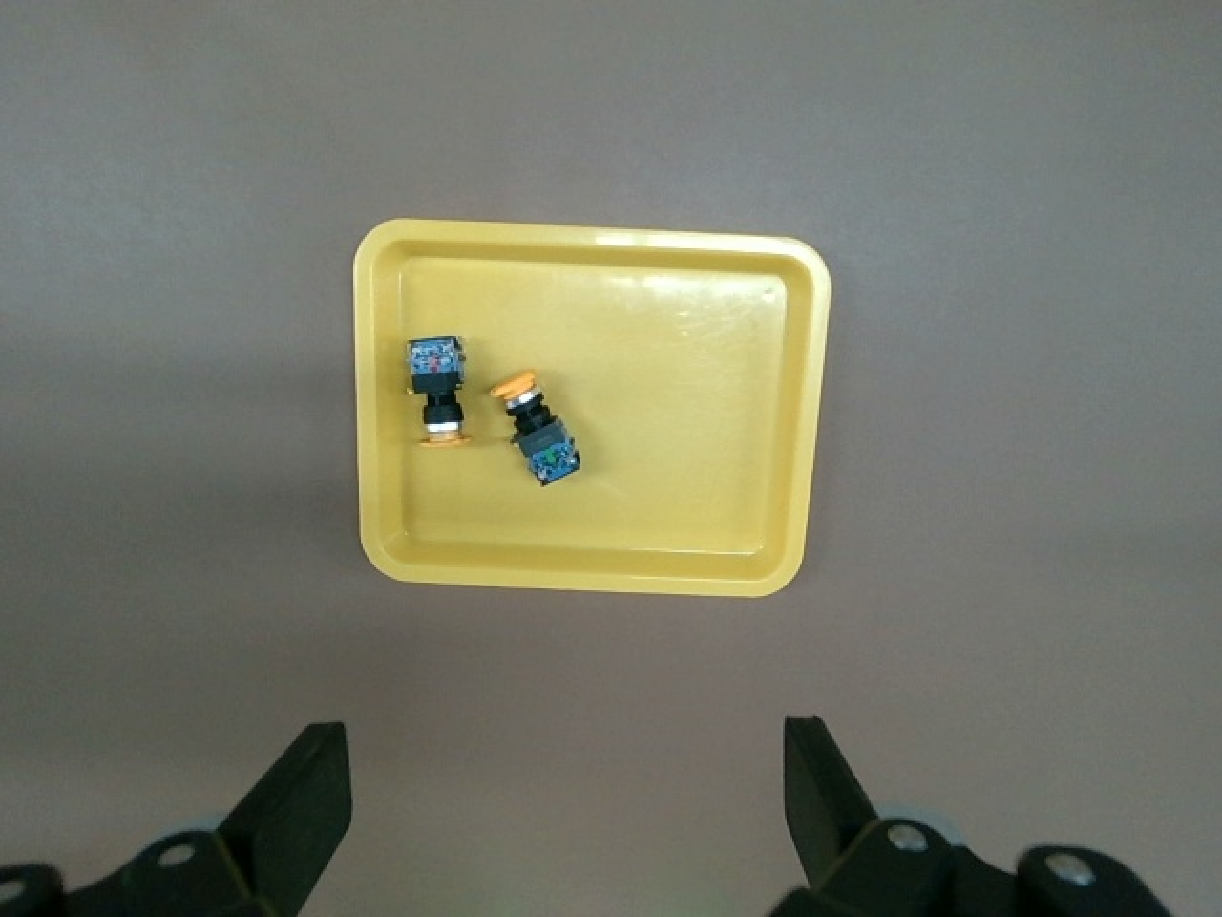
Operator: Tell me if the tray would slide into a 50 cm opening without touching the sides. True or false?
Robot: true
